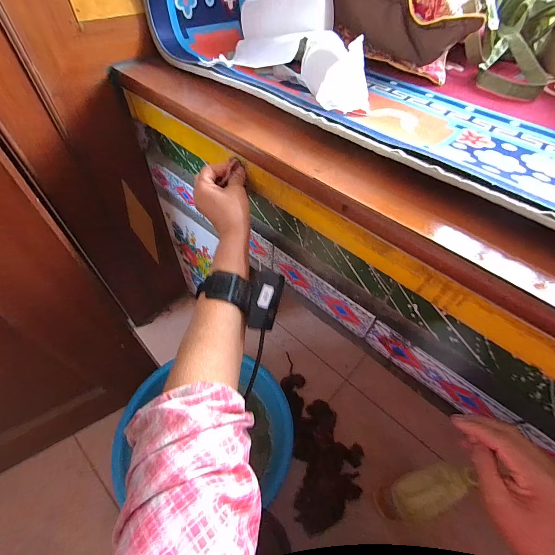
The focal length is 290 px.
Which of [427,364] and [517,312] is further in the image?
[427,364]

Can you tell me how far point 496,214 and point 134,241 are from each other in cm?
76.8

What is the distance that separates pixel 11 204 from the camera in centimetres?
32.5

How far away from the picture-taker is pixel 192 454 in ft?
0.75

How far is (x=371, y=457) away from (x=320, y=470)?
0.14m

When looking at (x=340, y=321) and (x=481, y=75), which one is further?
(x=481, y=75)

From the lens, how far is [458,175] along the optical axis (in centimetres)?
31.1

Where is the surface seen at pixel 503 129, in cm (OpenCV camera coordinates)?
(35.4, -23.2, 45.8)

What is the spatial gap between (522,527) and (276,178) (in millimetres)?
435

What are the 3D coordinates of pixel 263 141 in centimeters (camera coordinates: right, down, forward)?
(-1.8, -18.0, 38.6)

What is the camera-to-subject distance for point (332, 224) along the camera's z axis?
37.7 centimetres

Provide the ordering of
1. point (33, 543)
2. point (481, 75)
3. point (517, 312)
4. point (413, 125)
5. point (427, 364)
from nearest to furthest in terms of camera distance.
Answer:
point (517, 312) < point (427, 364) < point (413, 125) < point (481, 75) < point (33, 543)

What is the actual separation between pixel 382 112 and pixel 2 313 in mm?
636

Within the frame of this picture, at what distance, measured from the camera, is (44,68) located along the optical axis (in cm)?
44.7

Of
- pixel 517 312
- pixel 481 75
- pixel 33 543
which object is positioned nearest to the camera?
pixel 517 312

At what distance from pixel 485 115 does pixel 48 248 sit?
2.268 ft

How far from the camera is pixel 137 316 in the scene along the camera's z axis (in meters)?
0.90

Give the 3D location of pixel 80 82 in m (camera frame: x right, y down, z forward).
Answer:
(-0.330, -0.328, 0.491)

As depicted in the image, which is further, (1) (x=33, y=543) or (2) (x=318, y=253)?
(1) (x=33, y=543)

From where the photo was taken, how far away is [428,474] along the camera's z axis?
22.19 inches

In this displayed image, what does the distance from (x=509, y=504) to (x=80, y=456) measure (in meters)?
0.87

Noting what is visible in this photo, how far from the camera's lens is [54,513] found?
0.67m

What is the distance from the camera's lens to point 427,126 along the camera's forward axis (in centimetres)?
44.8
